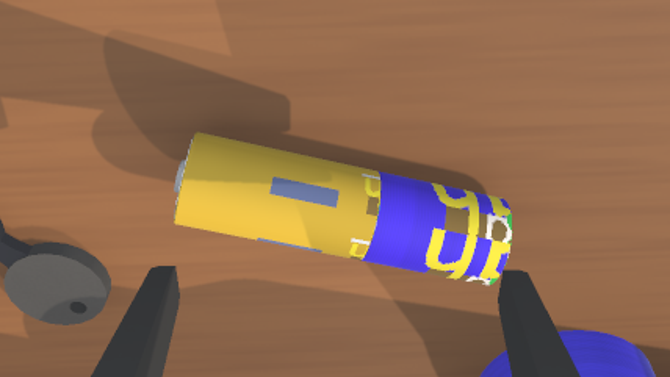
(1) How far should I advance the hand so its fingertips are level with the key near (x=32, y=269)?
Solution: 3.2 centimetres
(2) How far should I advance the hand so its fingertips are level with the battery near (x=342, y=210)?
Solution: 2.0 centimetres
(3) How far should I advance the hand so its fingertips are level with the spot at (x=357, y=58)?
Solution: 3.6 centimetres
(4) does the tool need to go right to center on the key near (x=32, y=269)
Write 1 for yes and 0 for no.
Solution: 0
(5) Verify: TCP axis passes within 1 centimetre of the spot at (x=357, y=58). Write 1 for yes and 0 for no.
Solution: 0
